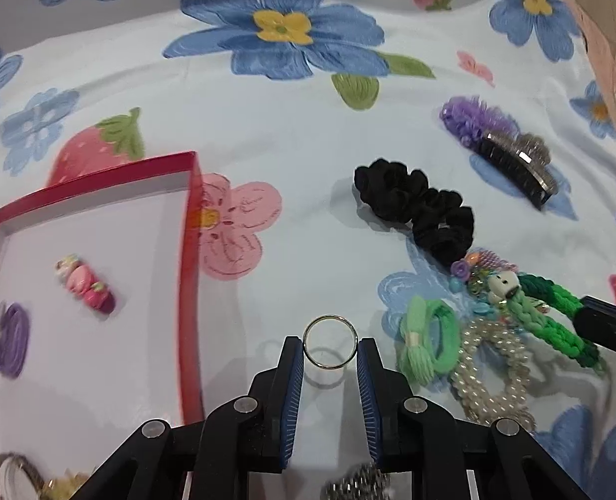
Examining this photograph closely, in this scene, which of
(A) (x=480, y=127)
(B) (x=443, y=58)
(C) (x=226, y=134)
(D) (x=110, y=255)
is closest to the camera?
(D) (x=110, y=255)

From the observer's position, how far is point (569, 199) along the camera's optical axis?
0.828 feet

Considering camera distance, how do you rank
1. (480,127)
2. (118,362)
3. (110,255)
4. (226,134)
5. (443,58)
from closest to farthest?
1. (118,362)
2. (110,255)
3. (226,134)
4. (480,127)
5. (443,58)

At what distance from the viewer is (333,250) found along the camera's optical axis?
7.12 inches

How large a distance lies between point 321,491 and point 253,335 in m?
0.086

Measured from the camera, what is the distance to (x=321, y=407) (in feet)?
0.441

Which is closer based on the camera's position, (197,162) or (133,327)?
(133,327)

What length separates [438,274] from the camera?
181 mm

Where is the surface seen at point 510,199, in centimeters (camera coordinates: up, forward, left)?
(4.8, 22.8, -17.8)

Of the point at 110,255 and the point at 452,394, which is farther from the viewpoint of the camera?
the point at 110,255

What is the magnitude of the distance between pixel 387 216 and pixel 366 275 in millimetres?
42

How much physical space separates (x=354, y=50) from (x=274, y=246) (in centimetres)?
29.4

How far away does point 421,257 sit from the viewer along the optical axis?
0.605 feet

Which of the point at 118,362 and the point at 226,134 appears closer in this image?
the point at 118,362

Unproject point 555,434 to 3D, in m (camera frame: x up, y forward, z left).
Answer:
(-0.104, 0.109, -0.141)

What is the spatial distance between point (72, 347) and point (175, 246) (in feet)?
0.297

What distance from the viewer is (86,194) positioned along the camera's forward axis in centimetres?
18.0

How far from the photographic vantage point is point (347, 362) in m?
0.147

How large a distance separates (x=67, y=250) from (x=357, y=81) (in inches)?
11.53

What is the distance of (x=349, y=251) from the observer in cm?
18.1

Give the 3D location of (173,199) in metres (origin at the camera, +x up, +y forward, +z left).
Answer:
(0.035, 0.190, 0.090)

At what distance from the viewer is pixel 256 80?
10.13 inches

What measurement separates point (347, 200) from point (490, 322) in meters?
0.121
